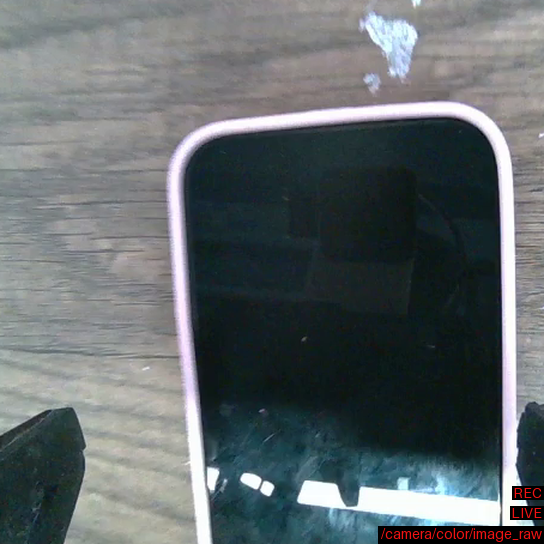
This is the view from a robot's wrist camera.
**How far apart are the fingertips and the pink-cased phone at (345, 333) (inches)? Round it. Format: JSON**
{"answer_in": 1}

